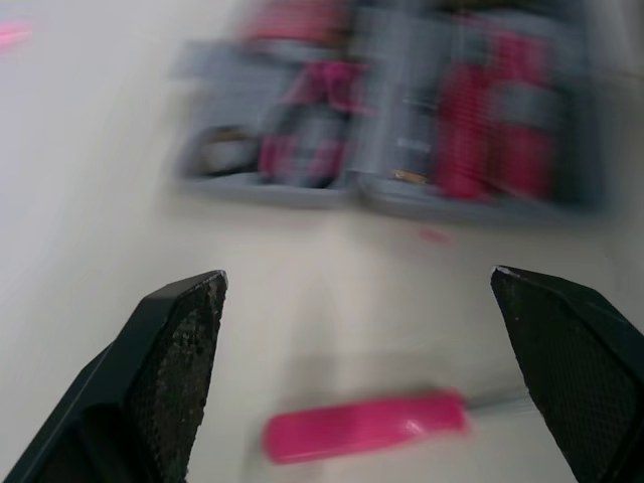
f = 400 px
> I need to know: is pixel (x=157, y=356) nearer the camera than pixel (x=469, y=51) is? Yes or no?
Yes.
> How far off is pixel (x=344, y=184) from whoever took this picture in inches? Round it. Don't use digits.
Nine inches.
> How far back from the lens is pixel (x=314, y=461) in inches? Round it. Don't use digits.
Six inches.
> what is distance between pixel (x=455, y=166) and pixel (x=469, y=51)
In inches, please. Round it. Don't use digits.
Four inches.
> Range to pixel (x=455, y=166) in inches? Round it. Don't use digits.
Eight inches.
